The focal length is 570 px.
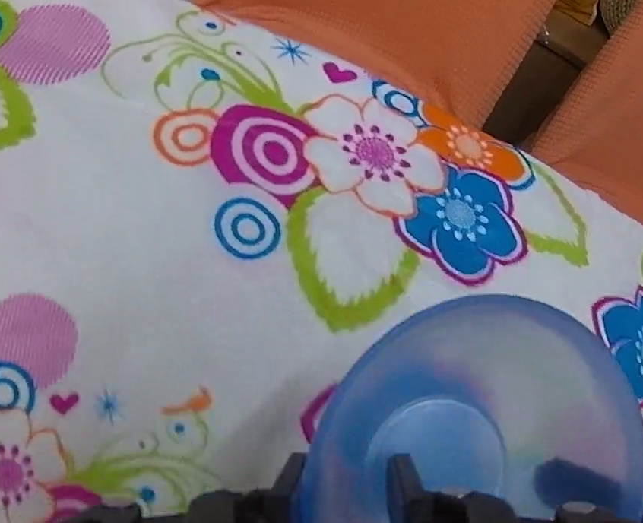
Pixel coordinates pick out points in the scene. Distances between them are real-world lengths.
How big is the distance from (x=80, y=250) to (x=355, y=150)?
0.140 metres

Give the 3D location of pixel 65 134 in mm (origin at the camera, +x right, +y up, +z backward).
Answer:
(-110, 57, -222)

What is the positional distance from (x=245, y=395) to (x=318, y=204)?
0.094 meters

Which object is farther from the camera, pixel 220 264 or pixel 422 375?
pixel 220 264

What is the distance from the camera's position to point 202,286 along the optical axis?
0.701 feet

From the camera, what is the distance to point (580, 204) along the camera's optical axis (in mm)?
328

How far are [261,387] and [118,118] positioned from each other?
5.25 inches

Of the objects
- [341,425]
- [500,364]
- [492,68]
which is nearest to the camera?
[341,425]

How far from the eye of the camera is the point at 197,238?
0.729ft

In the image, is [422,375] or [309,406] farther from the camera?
[309,406]

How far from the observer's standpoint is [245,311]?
0.215m

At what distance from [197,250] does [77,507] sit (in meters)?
0.107

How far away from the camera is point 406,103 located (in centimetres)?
30.9

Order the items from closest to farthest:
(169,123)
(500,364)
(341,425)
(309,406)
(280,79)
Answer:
(341,425) → (500,364) → (309,406) → (169,123) → (280,79)

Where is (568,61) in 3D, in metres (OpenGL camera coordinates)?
(0.446, 0.385, -0.937)

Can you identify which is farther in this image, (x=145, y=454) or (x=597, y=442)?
(x=145, y=454)

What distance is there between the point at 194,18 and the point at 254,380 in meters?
0.196

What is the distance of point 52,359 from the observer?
0.591 ft

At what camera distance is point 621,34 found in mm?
653

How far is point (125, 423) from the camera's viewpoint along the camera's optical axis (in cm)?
17.9

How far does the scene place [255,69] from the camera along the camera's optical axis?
27.8cm

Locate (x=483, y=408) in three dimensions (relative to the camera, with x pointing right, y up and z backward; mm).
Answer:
(51, -46, -169)
